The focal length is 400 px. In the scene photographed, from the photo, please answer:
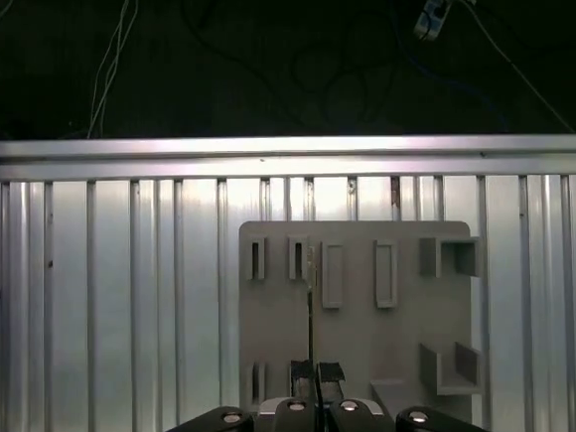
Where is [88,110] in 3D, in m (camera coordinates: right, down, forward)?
(-0.612, -0.323, 1.213)

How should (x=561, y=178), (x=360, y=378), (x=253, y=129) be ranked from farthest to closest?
1. (x=253, y=129)
2. (x=561, y=178)
3. (x=360, y=378)

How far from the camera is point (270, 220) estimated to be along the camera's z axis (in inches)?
14.21

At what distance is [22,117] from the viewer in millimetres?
1212

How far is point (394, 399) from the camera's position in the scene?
30.9 centimetres

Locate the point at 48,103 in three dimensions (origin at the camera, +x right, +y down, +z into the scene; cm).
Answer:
(-73.9, -34.6, 121.5)

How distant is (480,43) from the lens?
1.234 metres

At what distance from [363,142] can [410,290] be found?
0.141 meters

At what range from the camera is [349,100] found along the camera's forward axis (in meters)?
1.218

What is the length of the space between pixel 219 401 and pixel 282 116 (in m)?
0.984

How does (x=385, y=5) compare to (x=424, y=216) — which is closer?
(x=424, y=216)

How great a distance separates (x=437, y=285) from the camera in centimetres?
35.0

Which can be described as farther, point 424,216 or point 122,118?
point 122,118

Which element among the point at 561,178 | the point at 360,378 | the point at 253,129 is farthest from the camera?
the point at 253,129

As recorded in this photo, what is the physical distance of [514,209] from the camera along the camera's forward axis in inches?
14.27

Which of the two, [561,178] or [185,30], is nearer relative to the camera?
[561,178]

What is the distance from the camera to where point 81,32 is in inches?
48.56

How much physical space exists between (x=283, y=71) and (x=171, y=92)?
0.351 meters

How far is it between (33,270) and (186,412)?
190mm

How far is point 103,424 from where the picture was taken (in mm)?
347

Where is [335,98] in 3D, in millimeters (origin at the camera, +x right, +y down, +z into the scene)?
(145, -359, 1218)

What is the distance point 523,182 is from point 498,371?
17.8 cm

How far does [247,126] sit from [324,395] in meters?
1.140
